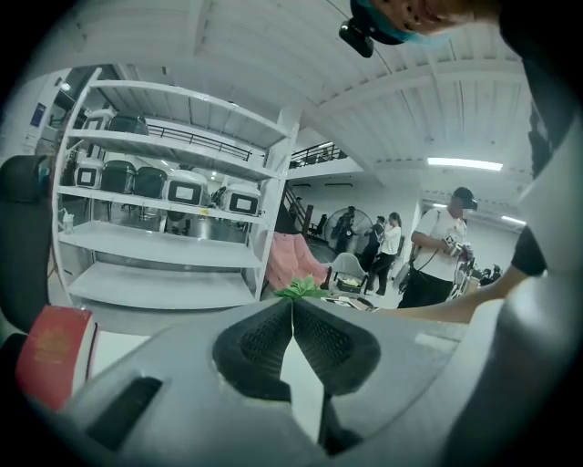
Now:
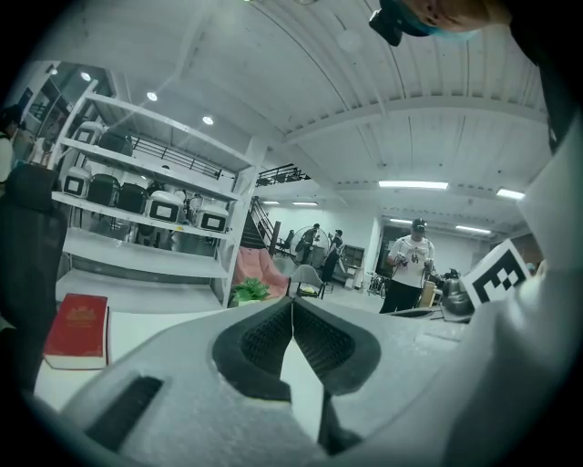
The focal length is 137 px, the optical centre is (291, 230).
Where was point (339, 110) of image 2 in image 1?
[380, 74]
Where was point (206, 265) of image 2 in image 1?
[237, 253]
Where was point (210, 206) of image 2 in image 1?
[240, 186]
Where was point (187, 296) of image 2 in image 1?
[216, 287]
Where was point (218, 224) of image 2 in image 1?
[249, 206]
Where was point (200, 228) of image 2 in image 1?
[229, 211]
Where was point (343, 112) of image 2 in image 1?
[386, 76]
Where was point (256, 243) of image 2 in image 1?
[290, 227]
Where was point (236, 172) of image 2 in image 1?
[266, 149]
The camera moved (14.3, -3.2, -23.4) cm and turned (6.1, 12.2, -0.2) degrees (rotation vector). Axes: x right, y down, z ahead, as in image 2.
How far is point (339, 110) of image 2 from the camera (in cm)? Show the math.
Match in image 1: (380, 74)
Lens distortion: too large to triangulate
Estimated depth ≈ 145.2 cm
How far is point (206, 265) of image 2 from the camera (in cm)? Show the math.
Match in image 1: (237, 253)
Lens distortion: too large to triangulate
Estimated depth ≈ 141.9 cm
